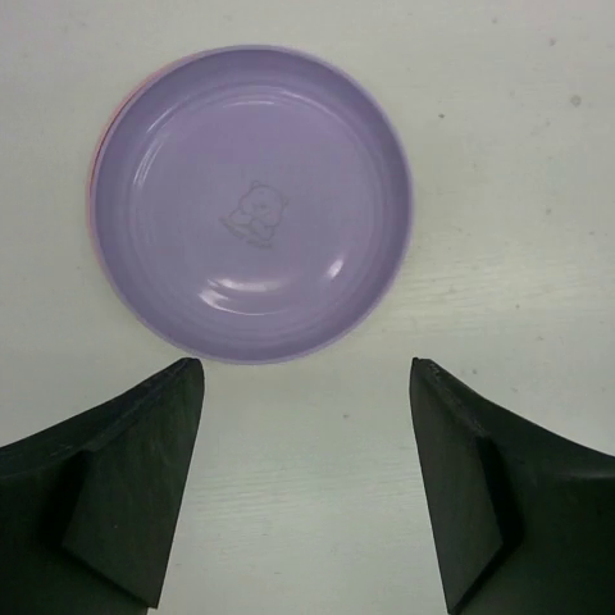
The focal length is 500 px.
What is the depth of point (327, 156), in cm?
34.1
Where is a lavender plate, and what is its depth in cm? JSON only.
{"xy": [250, 206], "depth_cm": 34.1}
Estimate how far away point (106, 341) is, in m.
0.344
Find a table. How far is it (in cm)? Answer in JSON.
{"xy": [577, 192], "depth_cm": 35.1}
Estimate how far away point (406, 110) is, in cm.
35.2
